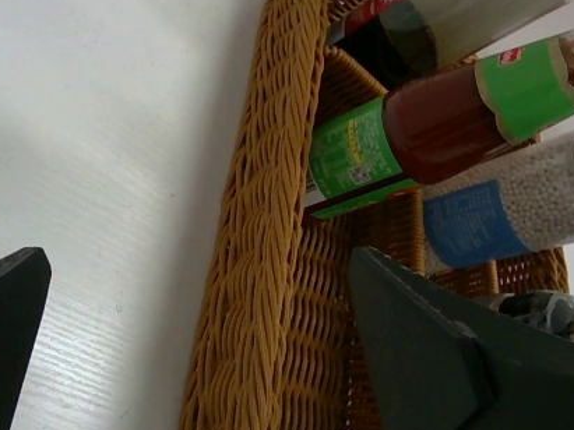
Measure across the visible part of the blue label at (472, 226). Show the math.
Actual size ≈ 4.5 cm
Edge pixels: (461, 190), (483, 261)
Size in pixels = sqrt((483 - 461)^2 + (261 - 190)^2) = 74 px
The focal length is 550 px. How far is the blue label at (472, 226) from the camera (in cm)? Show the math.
Depth = focal length * actual size / size in pixels = 550 * 4.5 / 74 = 33.4 cm
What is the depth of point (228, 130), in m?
0.329
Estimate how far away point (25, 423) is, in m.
0.208
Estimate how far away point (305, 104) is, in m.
0.279
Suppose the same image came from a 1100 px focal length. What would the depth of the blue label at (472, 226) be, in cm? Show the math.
Depth = focal length * actual size / size in pixels = 1100 * 4.5 / 74 = 66.9 cm
